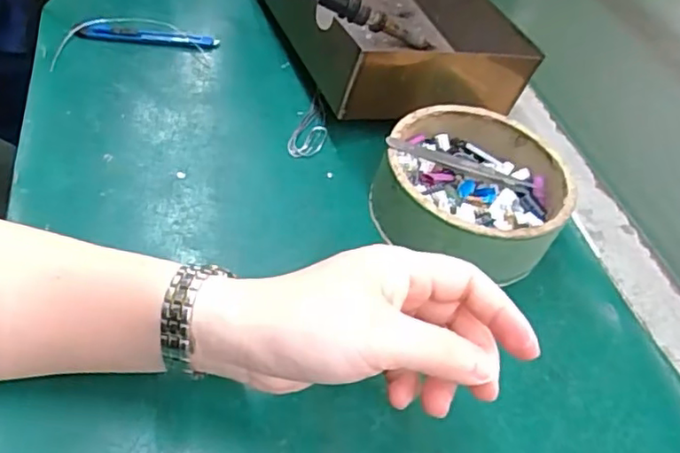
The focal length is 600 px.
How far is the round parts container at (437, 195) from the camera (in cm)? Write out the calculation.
Endpoints: (386, 137), (574, 210)
Physical size ~ 13.7 cm
Size in the image = sqrt((574 - 386)**2 + (210 - 137)**2) = 202 px
Distance = focal length * physical size / size in the image = 600 * 13.7 / 202 = 40.7 cm
